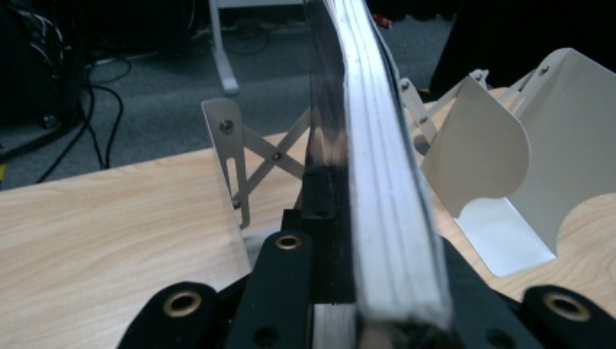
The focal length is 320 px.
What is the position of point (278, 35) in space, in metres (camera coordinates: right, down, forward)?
(-0.186, -0.862, 1.944)

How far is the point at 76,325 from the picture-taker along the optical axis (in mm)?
260

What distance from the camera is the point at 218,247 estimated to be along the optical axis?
31.6 cm

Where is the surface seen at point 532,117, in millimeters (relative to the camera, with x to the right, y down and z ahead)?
(244, -63, 340)

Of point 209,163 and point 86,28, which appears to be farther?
point 86,28

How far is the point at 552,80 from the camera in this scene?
312mm

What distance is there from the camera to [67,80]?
1311 mm

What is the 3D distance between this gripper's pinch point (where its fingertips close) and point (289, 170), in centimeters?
16.9

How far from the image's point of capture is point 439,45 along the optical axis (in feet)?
6.716

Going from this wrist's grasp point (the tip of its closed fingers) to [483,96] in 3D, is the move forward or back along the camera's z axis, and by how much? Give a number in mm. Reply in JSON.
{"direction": "forward", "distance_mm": 156}

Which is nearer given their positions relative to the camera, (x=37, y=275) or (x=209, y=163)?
(x=37, y=275)

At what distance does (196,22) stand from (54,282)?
1867 millimetres

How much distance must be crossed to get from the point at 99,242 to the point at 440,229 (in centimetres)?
35.8

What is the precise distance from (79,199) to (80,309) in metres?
0.123

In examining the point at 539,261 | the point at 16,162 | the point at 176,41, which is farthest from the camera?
the point at 176,41

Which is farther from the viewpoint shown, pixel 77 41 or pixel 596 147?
pixel 77 41

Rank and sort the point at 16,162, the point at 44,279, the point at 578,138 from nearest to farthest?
the point at 44,279
the point at 578,138
the point at 16,162

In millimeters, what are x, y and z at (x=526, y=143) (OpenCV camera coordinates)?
(169, -25, 242)

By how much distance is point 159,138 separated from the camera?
1.291m

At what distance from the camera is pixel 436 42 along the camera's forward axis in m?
2.076

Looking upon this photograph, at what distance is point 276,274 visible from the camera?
0.065m

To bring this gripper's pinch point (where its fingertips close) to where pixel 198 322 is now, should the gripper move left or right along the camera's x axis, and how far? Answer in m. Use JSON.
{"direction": "left", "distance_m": 0.029}

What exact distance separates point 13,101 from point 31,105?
48mm

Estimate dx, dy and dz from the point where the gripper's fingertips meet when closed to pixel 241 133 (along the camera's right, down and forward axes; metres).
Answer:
(-0.056, -0.037, 0.109)

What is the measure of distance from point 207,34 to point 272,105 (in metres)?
0.709

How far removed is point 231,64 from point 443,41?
4.613 ft

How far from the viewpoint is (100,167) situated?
3.829 ft
